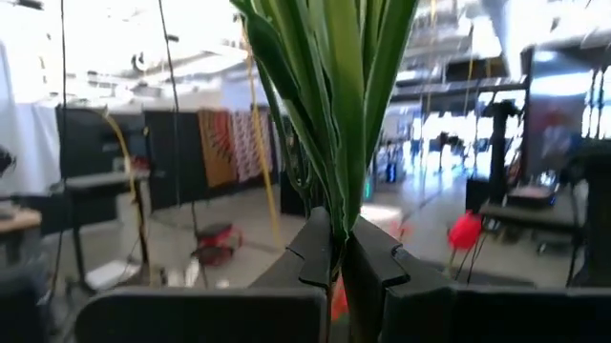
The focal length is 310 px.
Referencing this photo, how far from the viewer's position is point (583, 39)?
92.8 centimetres

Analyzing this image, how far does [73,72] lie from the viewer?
12.321ft

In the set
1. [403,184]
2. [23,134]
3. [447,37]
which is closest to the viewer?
[23,134]

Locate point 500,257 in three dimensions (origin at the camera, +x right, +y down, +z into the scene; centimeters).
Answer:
(185.9, 80.4, 296.0)

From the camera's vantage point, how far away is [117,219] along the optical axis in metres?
3.355

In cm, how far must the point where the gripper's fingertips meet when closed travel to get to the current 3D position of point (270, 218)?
471.5

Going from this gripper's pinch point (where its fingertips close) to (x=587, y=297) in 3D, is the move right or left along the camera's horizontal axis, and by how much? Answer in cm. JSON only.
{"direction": "right", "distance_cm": 2.1}

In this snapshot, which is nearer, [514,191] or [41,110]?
[514,191]

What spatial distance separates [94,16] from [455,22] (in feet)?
14.998

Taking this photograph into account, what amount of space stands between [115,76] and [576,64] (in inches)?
180.92

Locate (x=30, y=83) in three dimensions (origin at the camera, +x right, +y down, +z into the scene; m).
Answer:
(-3.010, -0.990, 3.312)

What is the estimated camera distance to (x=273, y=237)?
156.48 inches

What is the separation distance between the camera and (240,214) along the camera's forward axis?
4.951 metres

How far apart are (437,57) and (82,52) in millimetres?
4745

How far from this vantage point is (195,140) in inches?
172.60

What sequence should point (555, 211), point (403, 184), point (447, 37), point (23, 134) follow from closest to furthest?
point (555, 211), point (23, 134), point (447, 37), point (403, 184)

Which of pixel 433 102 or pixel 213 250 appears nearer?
pixel 213 250

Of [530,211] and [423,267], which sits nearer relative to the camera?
[423,267]

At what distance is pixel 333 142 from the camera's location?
84 millimetres

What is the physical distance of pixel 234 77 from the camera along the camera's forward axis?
4.780m

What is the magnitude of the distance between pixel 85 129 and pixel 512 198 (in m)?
3.590

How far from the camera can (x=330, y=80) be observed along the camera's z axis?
3.11 inches

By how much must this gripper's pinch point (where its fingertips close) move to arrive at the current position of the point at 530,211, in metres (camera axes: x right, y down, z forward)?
(0.762, 0.108, 0.955)

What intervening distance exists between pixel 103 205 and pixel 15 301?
1.504 meters

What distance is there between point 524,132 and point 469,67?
3.848 meters

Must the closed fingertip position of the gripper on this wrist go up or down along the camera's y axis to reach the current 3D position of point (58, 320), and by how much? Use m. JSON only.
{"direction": "down", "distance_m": 1.032}

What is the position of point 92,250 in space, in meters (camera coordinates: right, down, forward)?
(-2.305, 0.806, 3.265)
